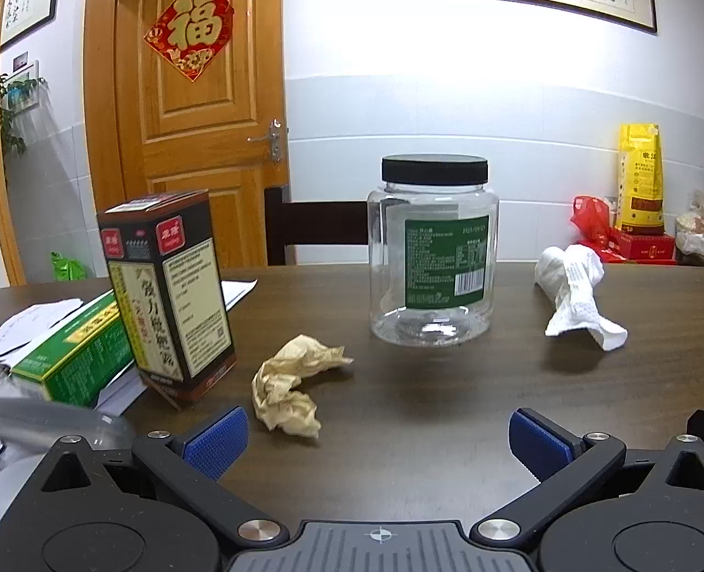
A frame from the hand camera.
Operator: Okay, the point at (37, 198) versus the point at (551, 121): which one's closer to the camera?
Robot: the point at (551, 121)
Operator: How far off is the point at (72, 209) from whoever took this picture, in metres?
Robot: approximately 2.0 m
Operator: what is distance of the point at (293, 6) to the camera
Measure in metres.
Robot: approximately 1.5 m
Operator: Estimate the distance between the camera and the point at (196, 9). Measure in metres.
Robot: approximately 1.4 m
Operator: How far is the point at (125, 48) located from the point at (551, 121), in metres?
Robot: approximately 2.1 m
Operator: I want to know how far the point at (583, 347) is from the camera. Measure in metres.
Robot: approximately 0.3 m
